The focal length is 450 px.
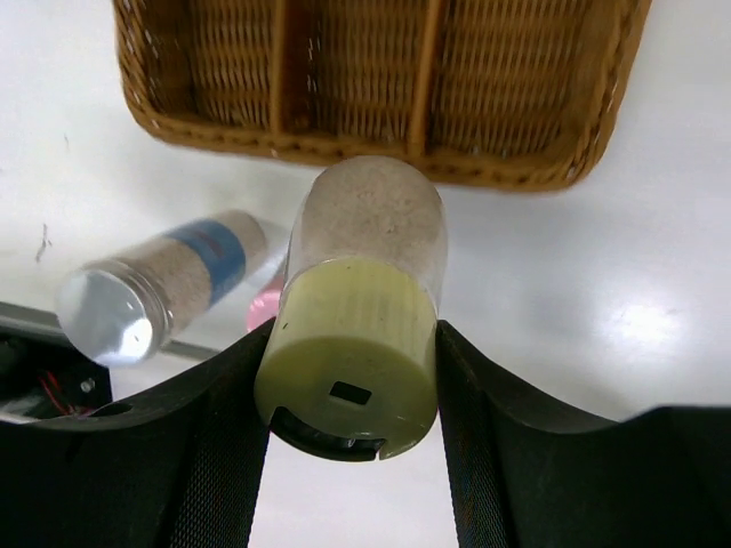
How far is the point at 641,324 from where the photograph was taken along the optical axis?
1.099 ft

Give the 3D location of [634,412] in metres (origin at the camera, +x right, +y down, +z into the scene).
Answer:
(0.210, 0.115, 0.360)

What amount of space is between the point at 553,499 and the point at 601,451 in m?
0.016

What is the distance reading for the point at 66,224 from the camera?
0.391 metres

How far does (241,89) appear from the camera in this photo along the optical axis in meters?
0.319

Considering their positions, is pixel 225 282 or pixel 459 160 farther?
pixel 225 282

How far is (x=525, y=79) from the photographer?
0.284 m

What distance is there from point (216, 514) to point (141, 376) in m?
0.397

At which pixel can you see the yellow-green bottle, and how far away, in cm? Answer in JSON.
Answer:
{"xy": [363, 263], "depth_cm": 12.2}

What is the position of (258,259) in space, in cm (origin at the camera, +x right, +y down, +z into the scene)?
(-9.2, -0.9, 35.3)

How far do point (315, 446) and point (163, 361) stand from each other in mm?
354

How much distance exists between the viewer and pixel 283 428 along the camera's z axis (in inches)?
4.62

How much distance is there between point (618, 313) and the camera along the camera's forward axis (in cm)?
33.5

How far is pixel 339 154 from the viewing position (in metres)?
0.274

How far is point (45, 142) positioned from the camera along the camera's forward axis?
36.7cm

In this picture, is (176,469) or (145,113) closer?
(176,469)

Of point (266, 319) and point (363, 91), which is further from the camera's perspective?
point (363, 91)

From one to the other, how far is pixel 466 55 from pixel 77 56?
0.292 meters
